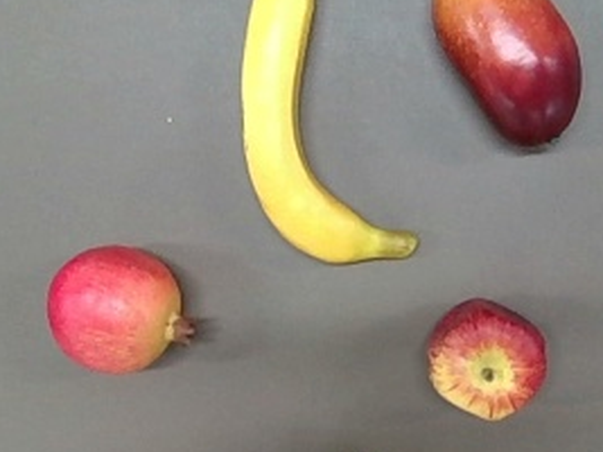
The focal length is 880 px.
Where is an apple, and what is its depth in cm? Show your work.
Location: (484, 349)
Opposite edges: (432, 331), (539, 385)
Apparent size = √((539 - 432)² + (385 - 331)²) = 120 px
Real size ≈ 7.0 cm
Depth = focal length · real size / apparent size = 880 · 7.0 / 120 = 51.3 cm
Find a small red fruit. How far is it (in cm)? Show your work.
Location: (114, 301)
Opposite edges: (57, 338), (174, 280)
Apparent size = √((174 - 57)² + (338 - 280)²) = 131 px
Real size ≈ 7.7 cm
Depth = focal length · real size / apparent size = 880 · 7.7 / 131 = 51.7 cm
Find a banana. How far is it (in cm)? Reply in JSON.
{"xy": [303, 211], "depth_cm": 53.2}
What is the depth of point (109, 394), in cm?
59.0
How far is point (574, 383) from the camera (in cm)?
56.8
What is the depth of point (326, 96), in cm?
53.7
